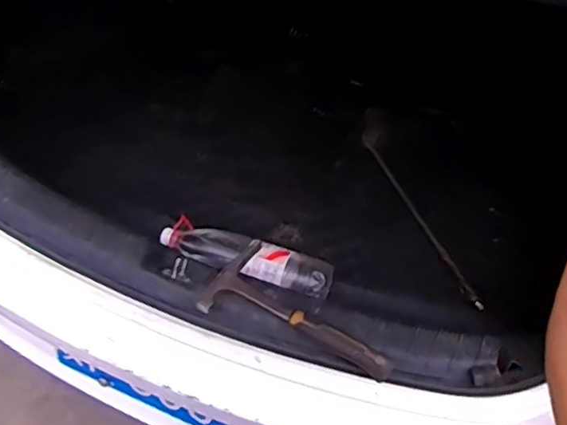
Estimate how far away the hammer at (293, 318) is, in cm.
87.4
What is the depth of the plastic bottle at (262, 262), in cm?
114.3
